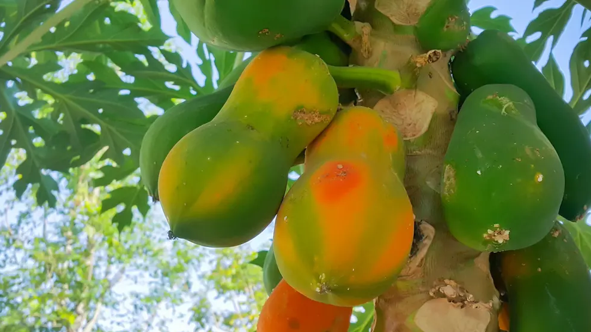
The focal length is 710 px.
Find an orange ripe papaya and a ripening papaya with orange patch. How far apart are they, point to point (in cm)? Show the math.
Orange ripe papaya: at (347, 213), depth: about 55.7 cm
Ripening papaya with orange patch: at (247, 149), depth: about 62.5 cm
Offset across the image: about 9.8 cm
Depth offset = 62.5 - 55.7 = 6.8 cm
Straight-line distance = sqrt(offset across the image^2 + depth offset^2) = sqrt(9.8^2 + 6.8^2) = 11.9 cm
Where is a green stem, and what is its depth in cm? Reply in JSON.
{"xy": [366, 78], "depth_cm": 74.4}
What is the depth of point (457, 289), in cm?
66.2
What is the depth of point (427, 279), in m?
0.671
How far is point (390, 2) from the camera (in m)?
0.807
